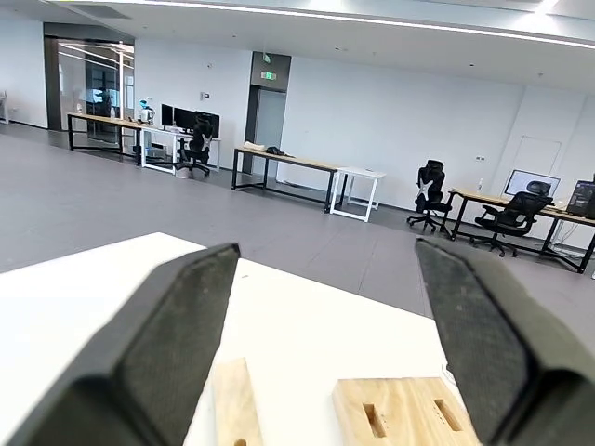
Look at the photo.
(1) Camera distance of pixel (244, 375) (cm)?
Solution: It's 33.3 centimeters away.
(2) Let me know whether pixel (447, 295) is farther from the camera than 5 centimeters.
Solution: Yes.
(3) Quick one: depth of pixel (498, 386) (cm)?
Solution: I'd say 5.6 centimeters.
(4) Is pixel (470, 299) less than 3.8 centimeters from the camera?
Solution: No.
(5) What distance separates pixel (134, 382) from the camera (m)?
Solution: Somewhere near 0.049 meters.
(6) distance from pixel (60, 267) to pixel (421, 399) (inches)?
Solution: The distance is about 23.1 inches.
